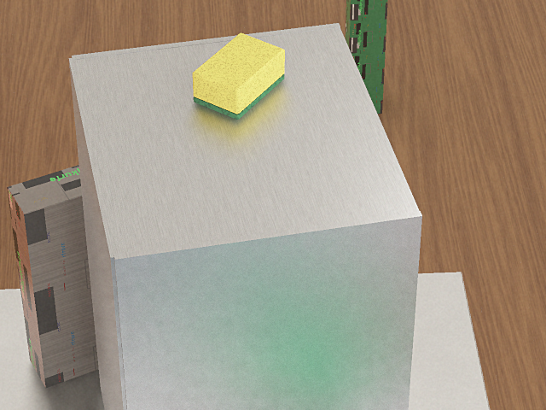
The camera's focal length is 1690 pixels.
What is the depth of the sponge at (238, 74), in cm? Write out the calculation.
Real size ≈ 9.4 cm
Edge pixels: (204, 105), (272, 45)
Apparent size = sqrt((272 - 204)^2 + (105 - 45)^2) = 91 px
Distance = focal length * real size / apparent size = 1690 * 9.4 / 91 = 174.6 cm
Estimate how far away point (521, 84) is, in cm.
400.4
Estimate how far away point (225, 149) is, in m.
1.65
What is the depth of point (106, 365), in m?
1.87
